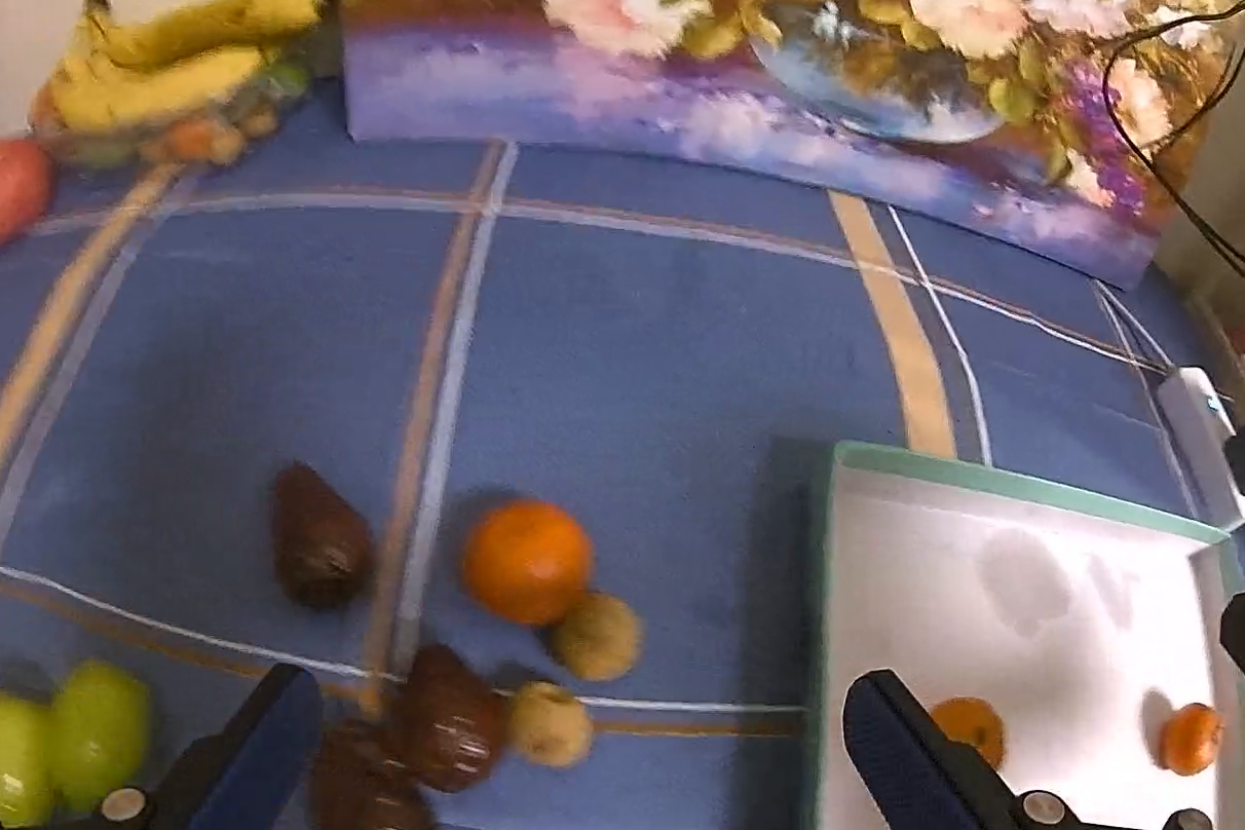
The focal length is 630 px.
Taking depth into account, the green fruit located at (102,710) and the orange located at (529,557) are 0.147 metres apart.
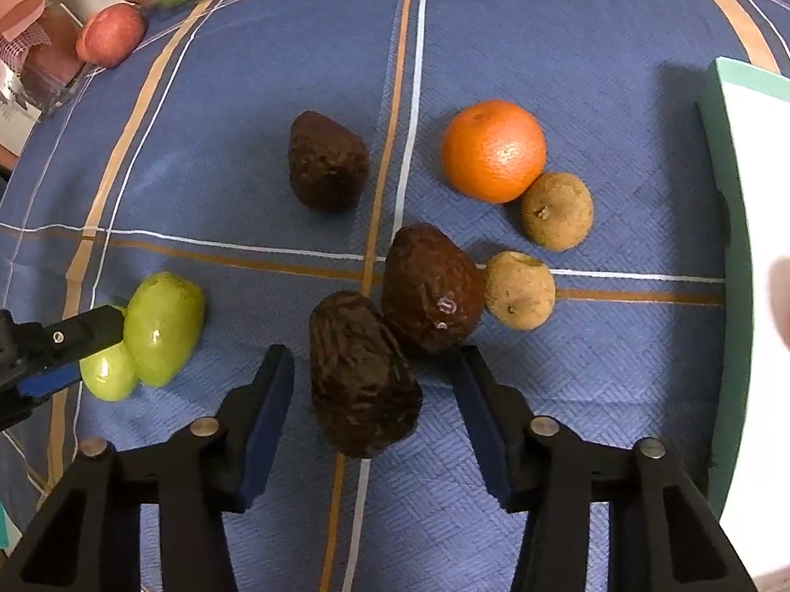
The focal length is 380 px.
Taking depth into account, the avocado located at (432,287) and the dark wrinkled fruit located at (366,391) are 0.036 metres apart.
